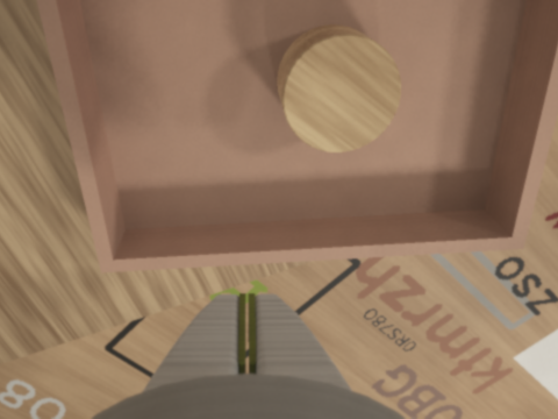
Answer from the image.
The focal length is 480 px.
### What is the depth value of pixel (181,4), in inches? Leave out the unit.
6.0

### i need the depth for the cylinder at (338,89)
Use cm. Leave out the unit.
14.6

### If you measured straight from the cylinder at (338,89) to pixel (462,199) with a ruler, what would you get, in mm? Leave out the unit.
79

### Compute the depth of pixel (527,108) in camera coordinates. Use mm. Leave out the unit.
164

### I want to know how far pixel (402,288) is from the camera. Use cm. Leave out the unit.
21.7

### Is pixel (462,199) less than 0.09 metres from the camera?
no

